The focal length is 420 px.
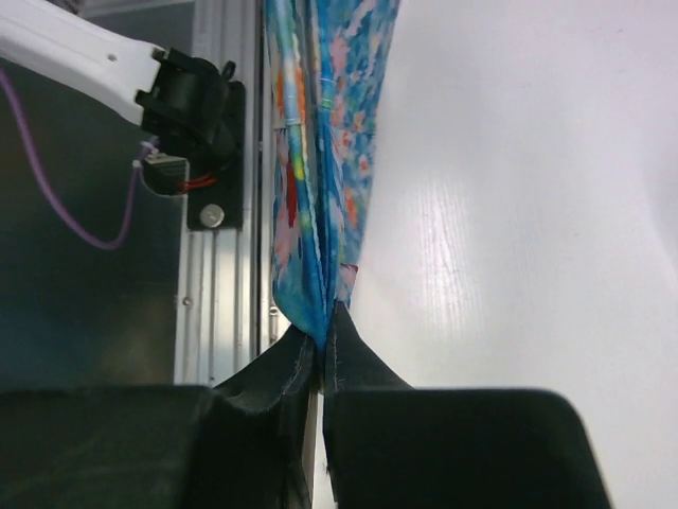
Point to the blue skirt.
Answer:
(319, 171)

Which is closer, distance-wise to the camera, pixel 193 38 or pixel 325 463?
pixel 325 463

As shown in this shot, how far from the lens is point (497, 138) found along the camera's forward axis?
478 millimetres

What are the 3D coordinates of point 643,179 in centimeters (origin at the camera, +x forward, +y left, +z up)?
(44.3, -32.4, 8.3)

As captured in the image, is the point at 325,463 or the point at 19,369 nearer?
the point at 325,463

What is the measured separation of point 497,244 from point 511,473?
448mm

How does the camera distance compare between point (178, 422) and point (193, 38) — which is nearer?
point (178, 422)

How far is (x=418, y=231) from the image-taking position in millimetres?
465

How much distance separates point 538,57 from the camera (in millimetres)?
494

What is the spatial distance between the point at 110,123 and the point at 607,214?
621mm

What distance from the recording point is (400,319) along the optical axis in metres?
0.445

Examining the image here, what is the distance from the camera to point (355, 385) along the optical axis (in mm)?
77

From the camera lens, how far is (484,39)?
20.07 inches

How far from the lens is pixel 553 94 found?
1.576ft

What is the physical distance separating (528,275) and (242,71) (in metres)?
0.435

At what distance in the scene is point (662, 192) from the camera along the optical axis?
0.437 metres

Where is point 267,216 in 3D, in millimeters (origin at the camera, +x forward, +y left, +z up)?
(495, 87, 48)

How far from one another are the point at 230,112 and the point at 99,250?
0.781 feet
